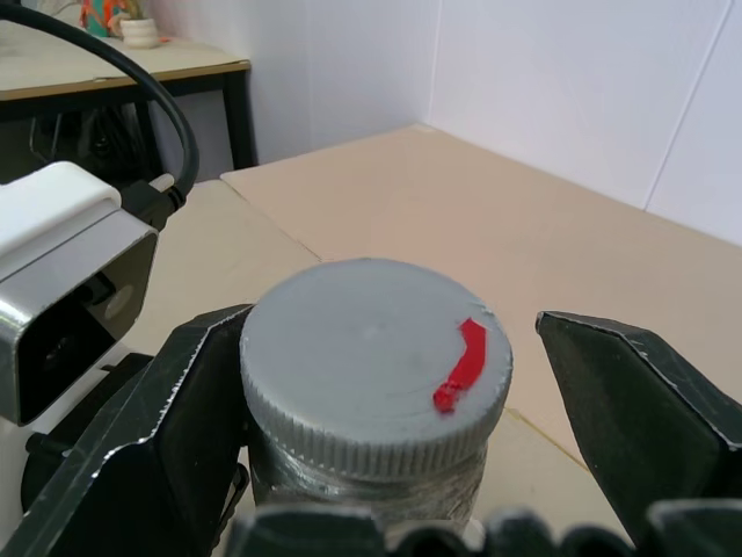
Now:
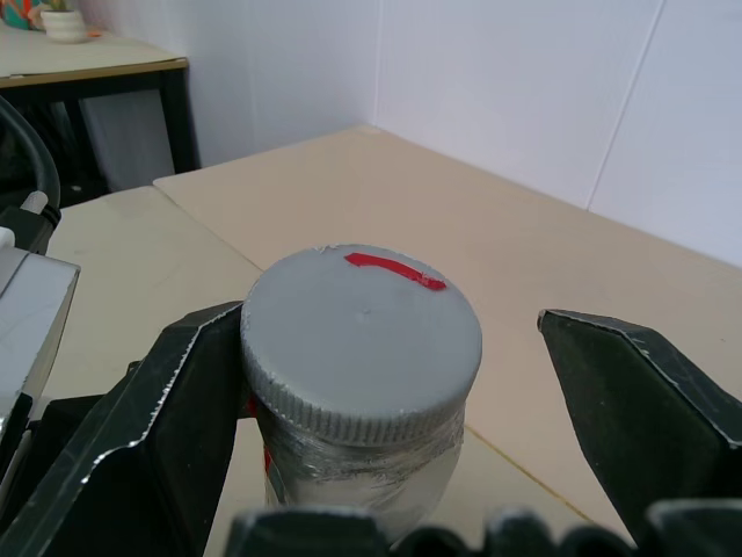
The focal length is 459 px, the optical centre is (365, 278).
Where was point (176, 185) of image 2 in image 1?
[242, 179]
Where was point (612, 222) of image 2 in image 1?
[671, 223]
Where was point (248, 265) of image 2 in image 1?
[308, 254]
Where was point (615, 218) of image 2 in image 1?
[674, 219]
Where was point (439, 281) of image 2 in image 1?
moved
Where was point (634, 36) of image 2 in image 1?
[702, 32]
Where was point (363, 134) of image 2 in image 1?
[417, 132]
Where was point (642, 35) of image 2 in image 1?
[711, 30]
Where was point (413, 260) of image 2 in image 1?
moved
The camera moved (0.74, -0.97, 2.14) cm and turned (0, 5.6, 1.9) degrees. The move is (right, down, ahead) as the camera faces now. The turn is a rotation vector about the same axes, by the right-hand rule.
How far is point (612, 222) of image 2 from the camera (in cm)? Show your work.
Match in image 1: (671, 223)
Lens distortion: small
Corrected for the turn = (671, 223) rotated by (0, -5.6, -1.9) degrees = (608, 217)
Parallax in y = 217 - 222 = -5 px, too small to triangulate
Depth by eye ~ 59.1 cm
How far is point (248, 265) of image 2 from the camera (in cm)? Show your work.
Match in image 1: (308, 254)
Lens distortion: small
Corrected for the turn = (308, 254) rotated by (0, -5.6, -1.9) degrees = (261, 256)
Parallax in x = 261 - 248 = 13 px
Pixels from centre = 261 - 365 = -104 px
Depth = (focal length * move right - pixels from centre * move ahead) / parallax = (459 * 0.74 - (-104) * 2.14) / 13 = (339.66 - (-222.56)) / 13 = 562.22 / 13 = 43.2 cm
